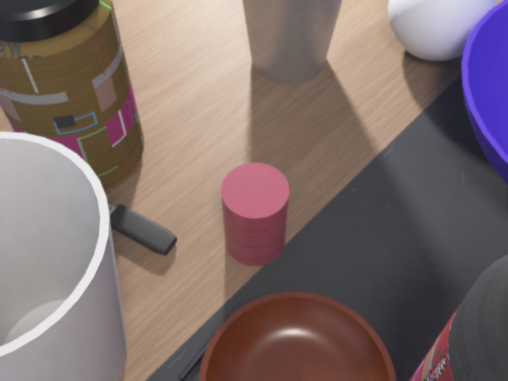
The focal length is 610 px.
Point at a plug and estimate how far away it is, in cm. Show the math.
Pixel: (141, 229)
Opposite edges: (132, 240), (145, 218)
Apparent span = sqrt((145 - 132)^2 + (240 - 218)^2) = 26 px
Physical span ≈ 1.4 cm
Depth = focal length * physical span / apparent span = 610 * 1.4 / 26 = 32.8 cm
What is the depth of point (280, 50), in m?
0.373
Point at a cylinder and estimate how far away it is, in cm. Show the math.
Pixel: (255, 213)
Opposite edges: (223, 214), (286, 214)
Apparent span = 286 - 223 = 63 px
Physical span ≈ 3.1 cm
Depth = focal length * physical span / apparent span = 610 * 3.1 / 63 = 30.0 cm
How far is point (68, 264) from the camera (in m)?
0.285
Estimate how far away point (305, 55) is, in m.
0.377
